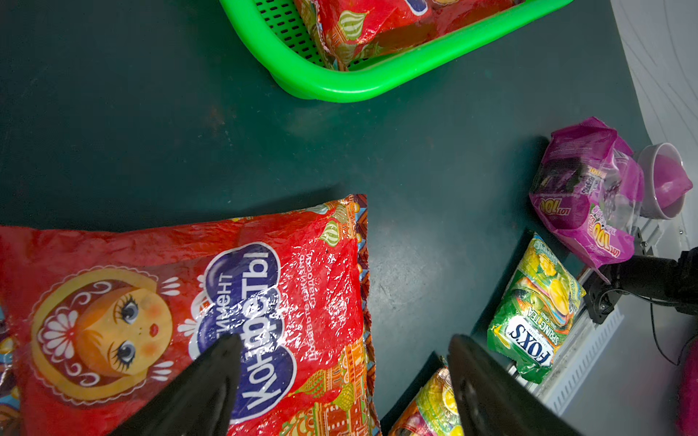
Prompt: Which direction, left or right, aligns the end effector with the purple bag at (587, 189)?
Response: Right.

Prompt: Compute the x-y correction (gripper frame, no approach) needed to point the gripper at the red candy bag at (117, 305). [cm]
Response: Left: 13.1cm; down: 2.0cm.

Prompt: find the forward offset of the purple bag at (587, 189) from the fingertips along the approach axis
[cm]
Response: 21.4cm.

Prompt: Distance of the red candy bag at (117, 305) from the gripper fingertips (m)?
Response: 0.139m.

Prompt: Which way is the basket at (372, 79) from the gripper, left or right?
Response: Right.

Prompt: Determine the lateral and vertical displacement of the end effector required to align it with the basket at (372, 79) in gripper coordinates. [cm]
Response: Right: 1.6cm; up: 8.8cm.

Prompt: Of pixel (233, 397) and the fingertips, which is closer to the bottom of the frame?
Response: Pixel (233, 397).

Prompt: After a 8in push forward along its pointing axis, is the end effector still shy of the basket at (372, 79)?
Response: Nope.

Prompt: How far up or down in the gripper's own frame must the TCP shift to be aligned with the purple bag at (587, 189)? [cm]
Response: Down: 2.4cm.

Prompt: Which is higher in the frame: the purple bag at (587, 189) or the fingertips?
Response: The purple bag at (587, 189).

